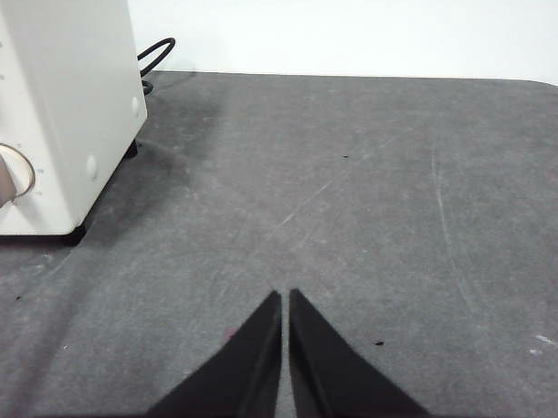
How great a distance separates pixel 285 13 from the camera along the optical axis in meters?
0.619

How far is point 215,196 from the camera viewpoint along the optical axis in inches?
14.82

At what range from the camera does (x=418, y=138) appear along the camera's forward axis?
487 mm

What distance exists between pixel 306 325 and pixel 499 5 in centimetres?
68.5

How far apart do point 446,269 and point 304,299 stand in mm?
223

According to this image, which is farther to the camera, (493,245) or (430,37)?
(430,37)

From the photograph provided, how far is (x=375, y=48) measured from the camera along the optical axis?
64.6 cm

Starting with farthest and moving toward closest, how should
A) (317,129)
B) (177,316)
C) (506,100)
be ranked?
1. (506,100)
2. (317,129)
3. (177,316)

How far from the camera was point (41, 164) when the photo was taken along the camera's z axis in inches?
9.97

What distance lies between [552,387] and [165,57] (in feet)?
2.121

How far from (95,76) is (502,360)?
0.333m

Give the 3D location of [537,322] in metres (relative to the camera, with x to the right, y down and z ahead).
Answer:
(0.165, 0.073, 0.263)

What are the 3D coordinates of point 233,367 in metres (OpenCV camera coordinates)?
(-0.009, 0.030, 0.080)

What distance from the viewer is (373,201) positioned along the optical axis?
37.5 cm

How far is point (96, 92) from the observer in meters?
0.311

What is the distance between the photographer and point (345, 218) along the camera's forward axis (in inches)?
13.90

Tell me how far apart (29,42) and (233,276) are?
0.613 ft

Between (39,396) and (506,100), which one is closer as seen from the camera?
(39,396)

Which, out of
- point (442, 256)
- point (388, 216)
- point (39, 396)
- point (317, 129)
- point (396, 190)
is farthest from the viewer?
point (317, 129)

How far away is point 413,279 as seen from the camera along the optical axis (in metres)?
0.293

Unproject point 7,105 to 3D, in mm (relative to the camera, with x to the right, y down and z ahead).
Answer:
(-151, -58, 230)

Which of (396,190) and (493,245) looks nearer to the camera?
(493,245)

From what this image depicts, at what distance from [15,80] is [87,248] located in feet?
0.445
